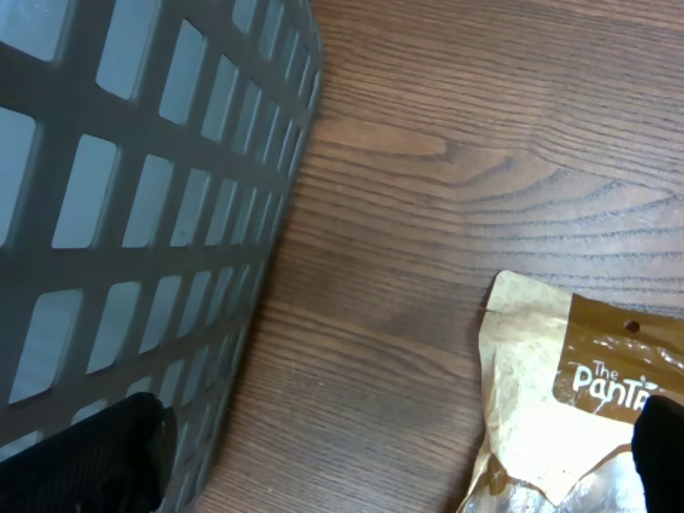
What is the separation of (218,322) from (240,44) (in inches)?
5.21

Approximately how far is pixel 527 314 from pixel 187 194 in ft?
0.617

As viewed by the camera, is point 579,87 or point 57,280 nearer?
point 57,280

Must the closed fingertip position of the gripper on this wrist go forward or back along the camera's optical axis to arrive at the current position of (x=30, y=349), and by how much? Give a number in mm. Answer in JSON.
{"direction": "forward", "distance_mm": 34}

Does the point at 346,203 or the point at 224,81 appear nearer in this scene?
the point at 224,81

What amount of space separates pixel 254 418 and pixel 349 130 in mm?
194

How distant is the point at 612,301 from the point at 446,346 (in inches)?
3.88

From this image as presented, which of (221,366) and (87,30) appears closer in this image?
(87,30)

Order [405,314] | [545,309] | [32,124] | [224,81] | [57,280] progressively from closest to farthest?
[32,124], [57,280], [224,81], [545,309], [405,314]

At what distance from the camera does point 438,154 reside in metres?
0.275

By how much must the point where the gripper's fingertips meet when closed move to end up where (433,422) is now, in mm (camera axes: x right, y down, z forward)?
(47, 67, 182)

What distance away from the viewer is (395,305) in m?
0.282

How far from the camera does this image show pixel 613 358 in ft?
0.743

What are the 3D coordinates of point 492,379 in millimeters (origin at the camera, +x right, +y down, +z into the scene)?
(82, 67, 244)

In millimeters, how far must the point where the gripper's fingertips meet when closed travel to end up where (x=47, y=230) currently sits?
95

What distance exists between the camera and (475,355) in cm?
27.0

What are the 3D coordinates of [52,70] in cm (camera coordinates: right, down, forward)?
(-6.5, -4.2, 11.0)

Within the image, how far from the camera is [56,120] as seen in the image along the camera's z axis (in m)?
0.115

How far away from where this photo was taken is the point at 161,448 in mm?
97

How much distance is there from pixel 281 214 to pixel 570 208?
0.171 metres

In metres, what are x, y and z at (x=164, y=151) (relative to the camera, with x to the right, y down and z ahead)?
(-0.057, -0.034, 0.156)

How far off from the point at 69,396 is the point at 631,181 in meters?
0.279

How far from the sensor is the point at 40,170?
11.6cm

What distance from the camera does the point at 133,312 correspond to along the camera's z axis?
0.548ft

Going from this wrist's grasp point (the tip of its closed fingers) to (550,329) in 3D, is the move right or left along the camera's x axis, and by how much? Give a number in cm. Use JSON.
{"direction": "right", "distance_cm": 10.3}

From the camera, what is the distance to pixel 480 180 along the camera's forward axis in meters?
0.269

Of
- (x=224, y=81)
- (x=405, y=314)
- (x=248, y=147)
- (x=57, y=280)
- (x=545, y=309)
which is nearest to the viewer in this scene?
(x=57, y=280)
